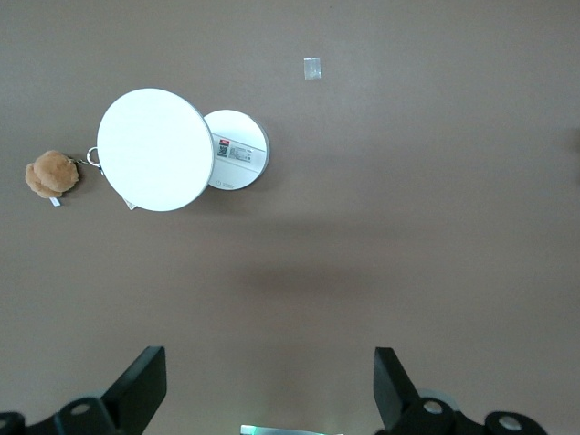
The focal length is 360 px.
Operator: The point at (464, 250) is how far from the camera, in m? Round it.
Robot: Seen from the camera, the point at (464, 250) lies at a depth of 0.57 metres.
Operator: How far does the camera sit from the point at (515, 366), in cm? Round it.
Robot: The camera is separated from the point at (515, 366) by 60 centimetres.
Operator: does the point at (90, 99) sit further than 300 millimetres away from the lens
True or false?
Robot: true
